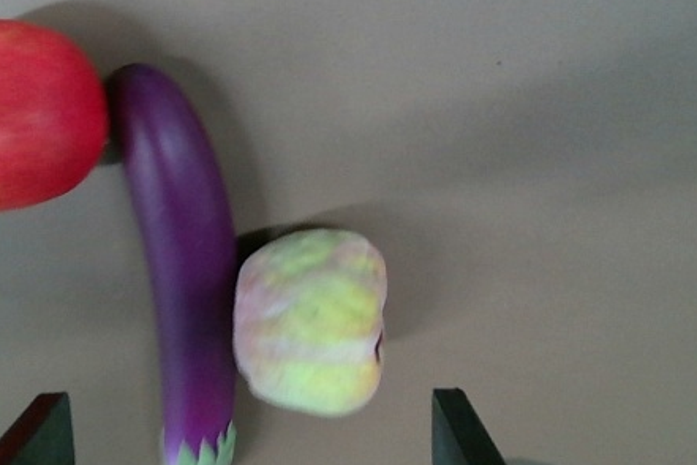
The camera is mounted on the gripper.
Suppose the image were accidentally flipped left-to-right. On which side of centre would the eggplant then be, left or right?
Right.
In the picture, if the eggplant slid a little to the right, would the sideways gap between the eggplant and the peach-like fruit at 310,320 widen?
No.
